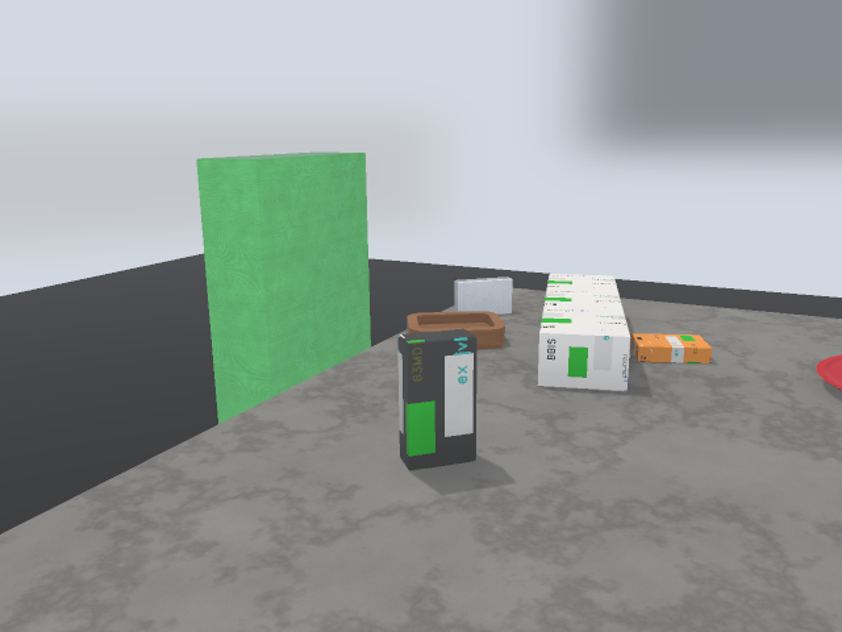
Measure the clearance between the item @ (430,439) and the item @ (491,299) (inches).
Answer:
11.7
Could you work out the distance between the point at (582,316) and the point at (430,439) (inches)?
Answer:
8.1
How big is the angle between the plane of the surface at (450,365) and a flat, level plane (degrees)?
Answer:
90
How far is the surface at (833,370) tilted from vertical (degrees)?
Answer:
65
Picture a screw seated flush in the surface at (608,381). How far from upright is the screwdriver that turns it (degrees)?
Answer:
90
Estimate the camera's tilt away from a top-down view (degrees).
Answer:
76
